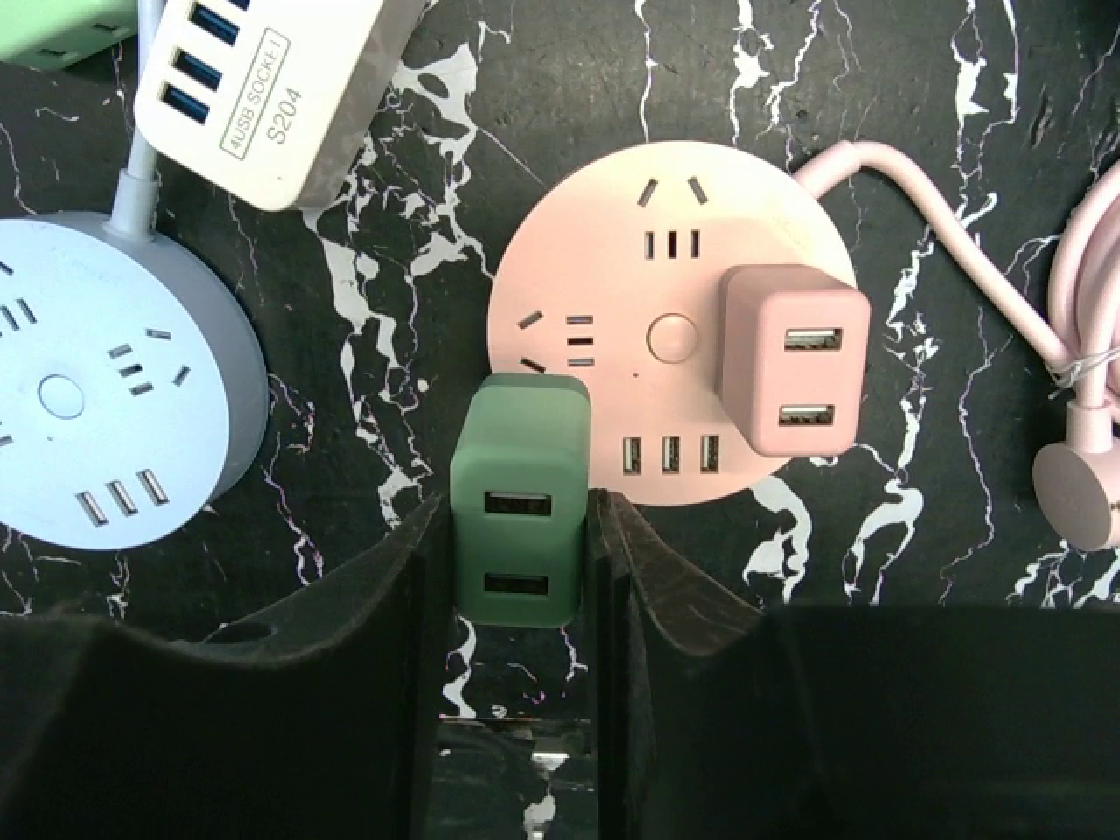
- The teal plug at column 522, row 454 is the destination. Which way should the white power strip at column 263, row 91 be pushed: left or right?
- Right
- Is the teal plug too wide for the jaws at an opening of 10 mm? (Y/N)
- Y
- Which direction on screen, down or up, brings the teal plug to the white power strip?
- Up
